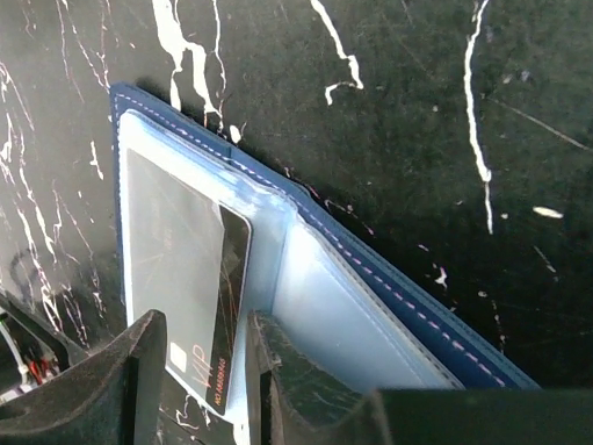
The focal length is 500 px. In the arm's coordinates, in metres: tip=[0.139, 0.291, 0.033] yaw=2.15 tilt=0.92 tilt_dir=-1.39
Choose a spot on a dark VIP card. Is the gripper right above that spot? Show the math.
Dark VIP card: at (188, 234)
Going straight down, the gripper lands at: (218, 312)
Offset right in the picture ≈ -0.013 m
Offset up in the picture ≈ 0.022 m
Picture right, in the arm's axes = (cos(yaw), sin(yaw)) = (cos(2.15), sin(2.15)) = (-0.547, 0.837)
Picture up, in the arm's axes = (-sin(yaw), cos(yaw)) = (-0.837, -0.547)
Move = offset right × picture right + offset up × picture up = -0.013 × (-0.547, 0.837) + 0.022 × (-0.837, -0.547) = (-0.011, -0.023) m
Goal = tip + move = (0.139, 0.291) + (-0.011, -0.023) = (0.128, 0.268) m
Length of the move = √((-0.011)² + (-0.023)²) = 0.025 m
Lined up (within 0.02 m)? 0.025 ≥ 0.02, so no
